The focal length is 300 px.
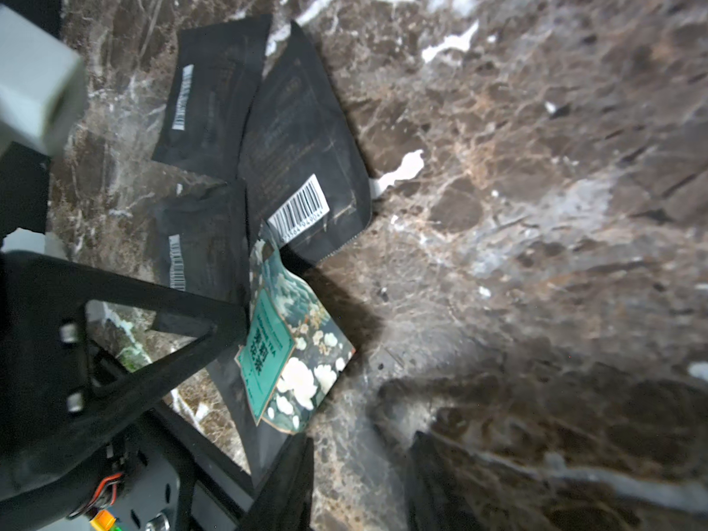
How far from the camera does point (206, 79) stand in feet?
0.557

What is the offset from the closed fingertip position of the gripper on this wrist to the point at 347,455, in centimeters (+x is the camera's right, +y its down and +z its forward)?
(-0.3, 1.7, 2.2)

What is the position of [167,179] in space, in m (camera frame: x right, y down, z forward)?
(-0.126, -0.054, 0.203)

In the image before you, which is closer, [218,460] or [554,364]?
[554,364]

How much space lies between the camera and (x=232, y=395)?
6.05 inches

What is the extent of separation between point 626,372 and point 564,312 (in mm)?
18

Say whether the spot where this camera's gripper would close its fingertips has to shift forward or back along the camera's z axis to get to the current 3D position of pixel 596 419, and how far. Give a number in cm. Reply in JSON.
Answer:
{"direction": "back", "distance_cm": 1.8}

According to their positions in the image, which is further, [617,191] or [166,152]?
[166,152]

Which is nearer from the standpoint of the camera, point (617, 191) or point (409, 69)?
point (617, 191)

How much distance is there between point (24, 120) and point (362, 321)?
0.118 m

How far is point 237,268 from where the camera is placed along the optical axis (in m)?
0.149

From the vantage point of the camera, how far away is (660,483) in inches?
2.70

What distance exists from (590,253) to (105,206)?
341 millimetres

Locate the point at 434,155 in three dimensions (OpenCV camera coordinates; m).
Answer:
(0.027, -0.035, 0.102)

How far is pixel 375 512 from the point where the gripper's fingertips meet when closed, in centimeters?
3.6

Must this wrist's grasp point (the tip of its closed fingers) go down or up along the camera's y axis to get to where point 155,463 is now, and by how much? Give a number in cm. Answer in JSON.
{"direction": "down", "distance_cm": 5.6}

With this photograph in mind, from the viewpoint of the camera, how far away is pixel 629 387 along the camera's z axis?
0.238 feet

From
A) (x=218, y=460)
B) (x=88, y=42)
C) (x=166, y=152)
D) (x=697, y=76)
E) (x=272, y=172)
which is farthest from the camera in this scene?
(x=88, y=42)

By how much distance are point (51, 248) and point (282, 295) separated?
40.0 cm

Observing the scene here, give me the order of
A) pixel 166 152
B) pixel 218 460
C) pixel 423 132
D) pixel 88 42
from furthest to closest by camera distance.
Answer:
pixel 88 42 → pixel 166 152 → pixel 218 460 → pixel 423 132

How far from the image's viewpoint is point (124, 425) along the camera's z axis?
3.82 inches

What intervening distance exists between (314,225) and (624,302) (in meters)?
0.101

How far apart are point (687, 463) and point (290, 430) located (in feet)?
0.405

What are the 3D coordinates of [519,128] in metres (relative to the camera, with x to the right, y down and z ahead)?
(0.049, -0.038, 0.088)

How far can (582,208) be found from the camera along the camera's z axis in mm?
79

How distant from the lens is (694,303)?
6.7 centimetres

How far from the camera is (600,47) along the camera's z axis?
0.258ft
